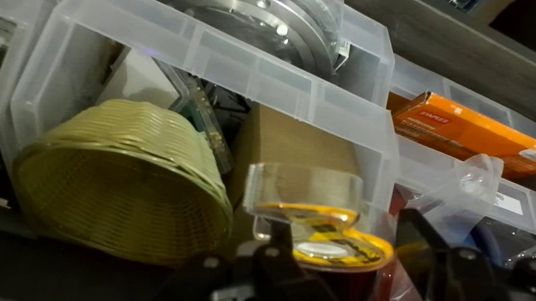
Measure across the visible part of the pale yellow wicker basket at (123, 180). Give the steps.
Physical span: about 13.1 cm
Opposite edges: (34, 144), (231, 214)
Apparent span = sqrt((231 - 34)^2 + (214 - 144)^2) = 209 px
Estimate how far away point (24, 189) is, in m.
0.299
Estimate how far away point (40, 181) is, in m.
0.312
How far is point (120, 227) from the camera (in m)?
0.413
